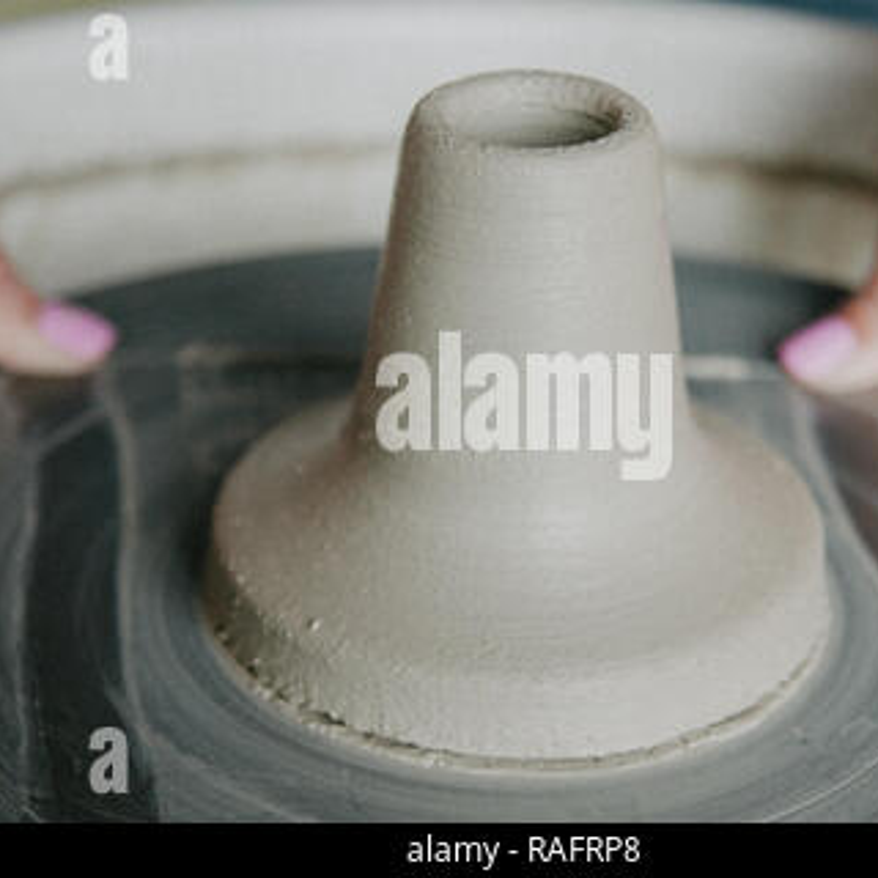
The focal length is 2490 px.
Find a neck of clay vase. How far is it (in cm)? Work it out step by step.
Position in the image: (525, 229)
Edges: (355, 415), (648, 116)
Size in pixels = sqrt((648 - 355)^2 + (415 - 116)^2) = 419 px
Physical size ≈ 7.9 cm
Depth = focal length * physical size / size in pixels = 2490 * 7.9 / 419 = 46.9 cm
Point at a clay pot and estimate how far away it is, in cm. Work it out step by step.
Position in the image: (519, 528)
Edges: (519, 758), (525, 72)
Size in pixels = sqrt((525 - 519)^2 + (758 - 72)^2) = 686 px
Physical size ≈ 13.1 cm
Depth = focal length * physical size / size in pixels = 2490 * 13.1 / 686 = 47.5 cm
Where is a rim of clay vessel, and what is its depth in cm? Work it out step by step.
Position in the image: (533, 113)
Edges: (415, 111), (648, 116)
Size in pixels = sqrt((648 - 415)^2 + (116 - 111)^2) = 233 px
Physical size ≈ 4.5 cm
Depth = focal length * physical size / size in pixels = 2490 * 4.5 / 233 = 48.1 cm
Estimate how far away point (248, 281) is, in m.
0.635
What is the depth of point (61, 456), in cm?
56.1
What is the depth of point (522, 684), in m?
0.464
